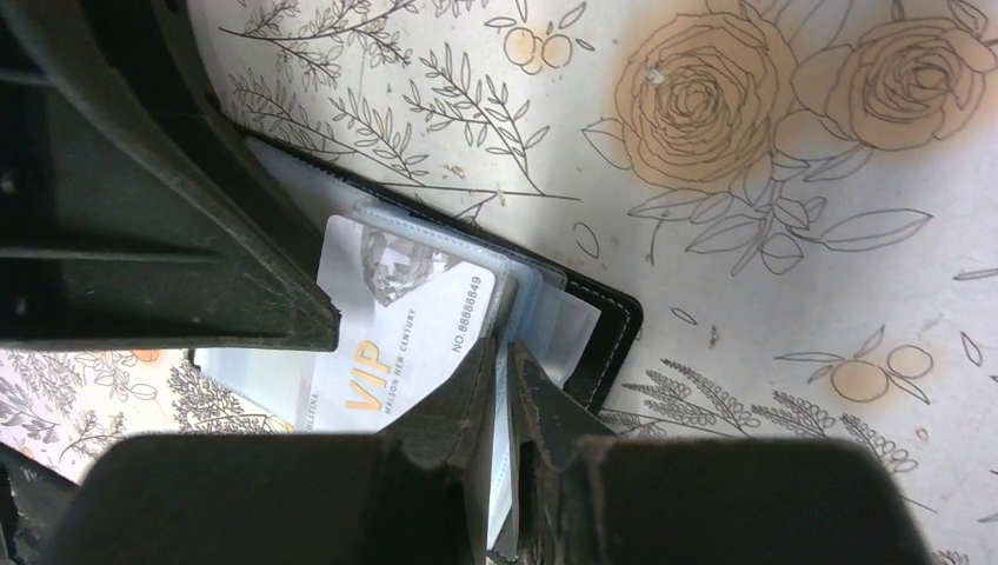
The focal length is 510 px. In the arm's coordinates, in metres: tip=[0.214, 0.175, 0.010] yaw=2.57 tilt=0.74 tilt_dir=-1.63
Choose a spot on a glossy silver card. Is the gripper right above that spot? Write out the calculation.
Glossy silver card: pixel (406, 330)
Where the gripper would land: (504, 348)
Gap right in the picture ≈ -0.032 m
Gap up in the picture ≈ 0.003 m
Picture right, in the arm's axes = (cos(yaw), sin(yaw)) = (cos(2.57), sin(2.57)) = (-0.841, 0.541)
Picture up, in the arm's axes = (-sin(yaw), cos(yaw)) = (-0.541, -0.841)
Move = gap right * picture right + gap up * picture up = -0.032 * (-0.841, 0.541) + 0.003 * (-0.541, -0.841) = (0.025, -0.020) m
Goal = tip + move = (0.214, 0.175) + (0.025, -0.020) = (0.239, 0.155) m
Length of the move = sqrt(0.025^2 + (-0.020)^2) = 0.032 m
Lined up (within 0.02 m)? 0.032 >= 0.02, so no
